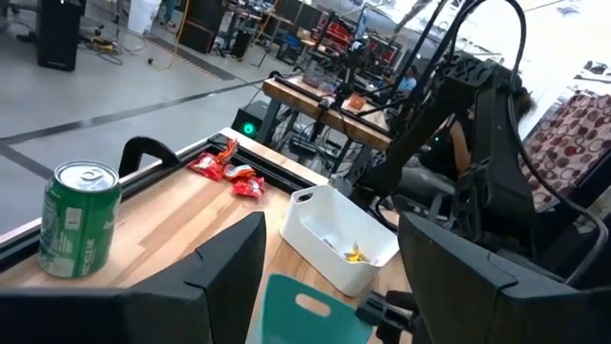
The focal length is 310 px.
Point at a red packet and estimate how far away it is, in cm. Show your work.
Pixel: (206, 166)
Endpoints: (197, 159), (223, 173)
Apparent span = sqrt((223 - 197)^2 + (173 - 159)^2) = 30 px
True span: about 6.2 cm
Distance from the camera = focal length * true span / apparent span = 310 * 6.2 / 30 = 64.1 cm
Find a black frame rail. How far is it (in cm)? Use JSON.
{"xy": [20, 247], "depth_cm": 33.1}
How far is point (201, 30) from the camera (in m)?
5.050
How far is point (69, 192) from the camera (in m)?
0.290
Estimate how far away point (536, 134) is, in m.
3.293
